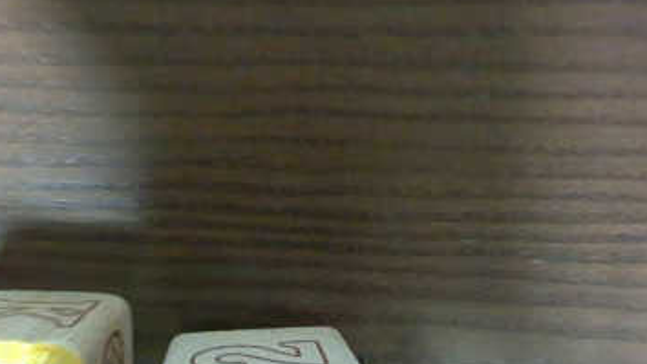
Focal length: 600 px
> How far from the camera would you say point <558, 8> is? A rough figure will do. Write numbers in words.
Four inches
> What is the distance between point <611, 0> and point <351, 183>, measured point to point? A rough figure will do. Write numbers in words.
Two inches
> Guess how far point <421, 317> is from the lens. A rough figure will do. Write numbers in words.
Four inches
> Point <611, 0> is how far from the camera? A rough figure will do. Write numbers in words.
Four inches
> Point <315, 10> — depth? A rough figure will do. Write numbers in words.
Four inches
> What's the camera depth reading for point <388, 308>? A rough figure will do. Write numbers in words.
Four inches
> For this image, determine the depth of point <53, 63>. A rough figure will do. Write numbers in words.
Four inches
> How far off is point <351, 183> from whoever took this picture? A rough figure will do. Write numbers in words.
Four inches
